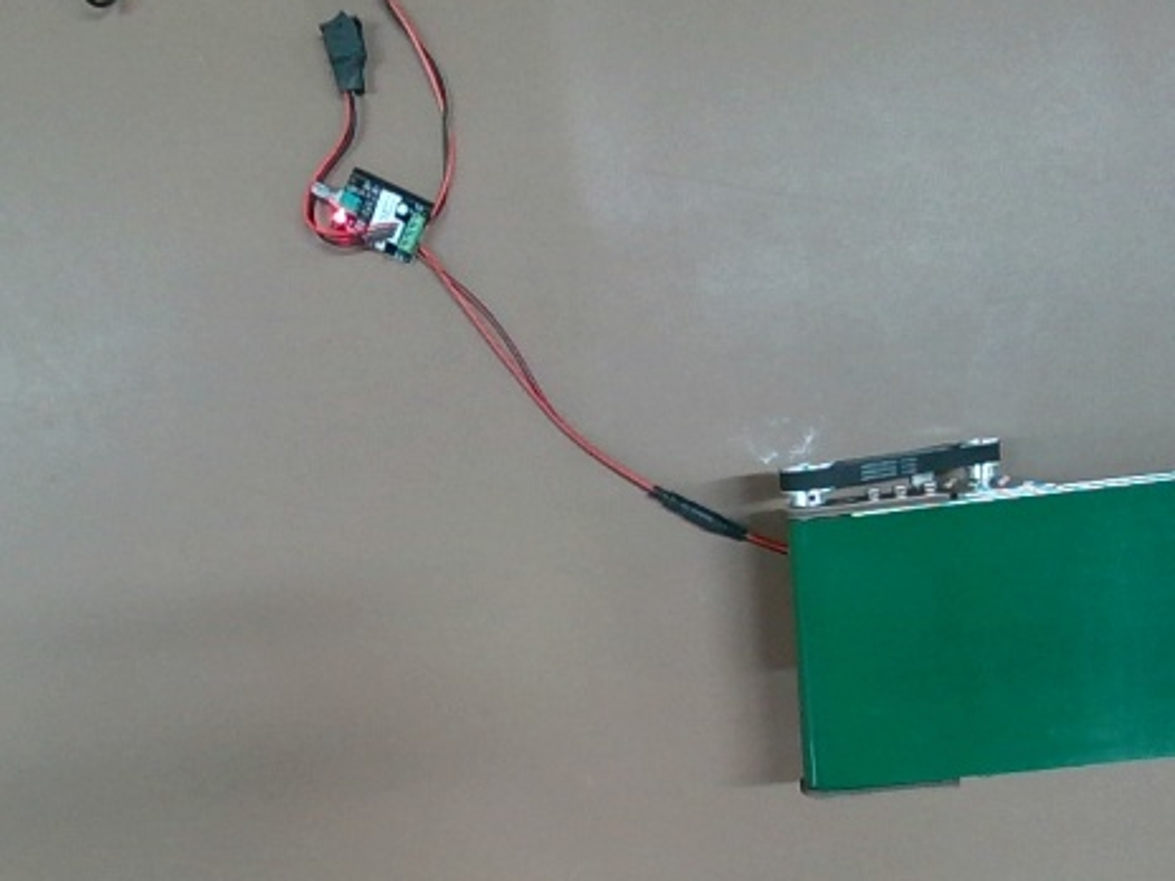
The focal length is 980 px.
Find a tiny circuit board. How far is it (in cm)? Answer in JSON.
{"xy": [381, 208], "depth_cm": 54.0}
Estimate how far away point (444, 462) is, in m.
0.574
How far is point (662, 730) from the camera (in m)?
0.598
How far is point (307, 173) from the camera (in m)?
0.546
